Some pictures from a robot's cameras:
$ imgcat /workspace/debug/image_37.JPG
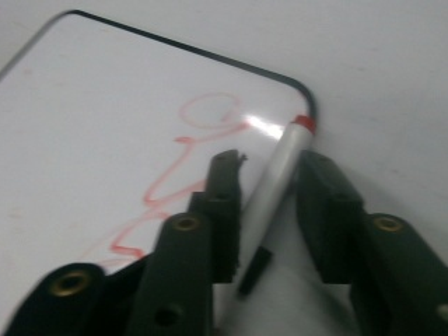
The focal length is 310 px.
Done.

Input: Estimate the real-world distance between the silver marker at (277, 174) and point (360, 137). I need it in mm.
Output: 42
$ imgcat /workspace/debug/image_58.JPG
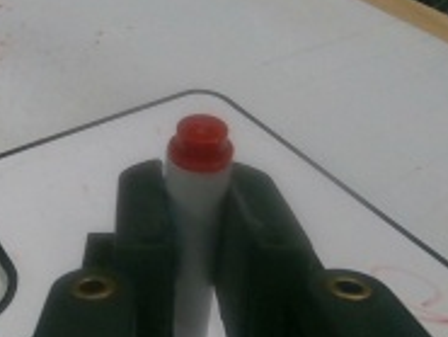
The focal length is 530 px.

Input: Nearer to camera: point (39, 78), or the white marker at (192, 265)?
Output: white marker at (192, 265)
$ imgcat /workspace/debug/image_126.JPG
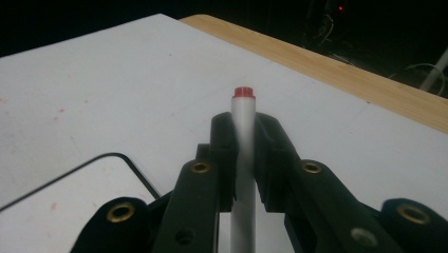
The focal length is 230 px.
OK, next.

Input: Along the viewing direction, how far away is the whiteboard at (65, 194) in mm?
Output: 156
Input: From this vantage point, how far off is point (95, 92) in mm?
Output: 251
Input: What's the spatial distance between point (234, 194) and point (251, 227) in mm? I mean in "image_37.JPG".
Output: 34
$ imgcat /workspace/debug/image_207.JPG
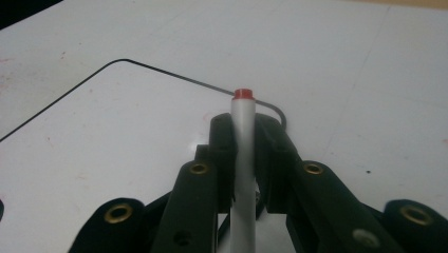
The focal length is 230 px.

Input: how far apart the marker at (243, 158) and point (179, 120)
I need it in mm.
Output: 98
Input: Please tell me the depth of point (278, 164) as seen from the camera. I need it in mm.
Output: 75
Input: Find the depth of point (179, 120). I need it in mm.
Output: 180
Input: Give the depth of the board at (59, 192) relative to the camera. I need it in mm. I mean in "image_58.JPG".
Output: 233
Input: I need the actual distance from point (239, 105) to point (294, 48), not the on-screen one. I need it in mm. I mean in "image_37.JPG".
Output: 41
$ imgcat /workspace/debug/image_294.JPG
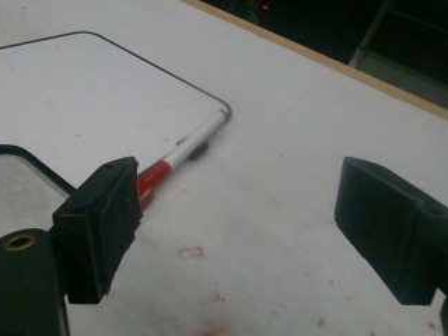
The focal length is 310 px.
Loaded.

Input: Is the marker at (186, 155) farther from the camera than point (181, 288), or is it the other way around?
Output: marker at (186, 155)
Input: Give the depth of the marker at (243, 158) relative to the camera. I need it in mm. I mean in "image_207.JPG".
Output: 94
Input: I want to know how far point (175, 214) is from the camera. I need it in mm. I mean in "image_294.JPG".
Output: 185
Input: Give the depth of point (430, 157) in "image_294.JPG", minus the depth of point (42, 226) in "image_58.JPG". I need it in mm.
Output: 89
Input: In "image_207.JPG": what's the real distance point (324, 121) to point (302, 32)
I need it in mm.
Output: 127
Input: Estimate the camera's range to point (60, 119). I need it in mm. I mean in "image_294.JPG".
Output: 219
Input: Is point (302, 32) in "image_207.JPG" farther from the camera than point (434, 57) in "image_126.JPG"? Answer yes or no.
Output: no
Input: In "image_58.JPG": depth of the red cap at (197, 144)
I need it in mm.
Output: 88
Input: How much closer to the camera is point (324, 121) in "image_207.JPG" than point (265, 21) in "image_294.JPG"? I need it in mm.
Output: 1738
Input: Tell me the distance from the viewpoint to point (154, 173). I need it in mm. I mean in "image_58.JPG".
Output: 99
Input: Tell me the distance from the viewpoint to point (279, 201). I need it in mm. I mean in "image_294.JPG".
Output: 214
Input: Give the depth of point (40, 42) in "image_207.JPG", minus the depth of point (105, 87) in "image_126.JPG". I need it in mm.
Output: 64
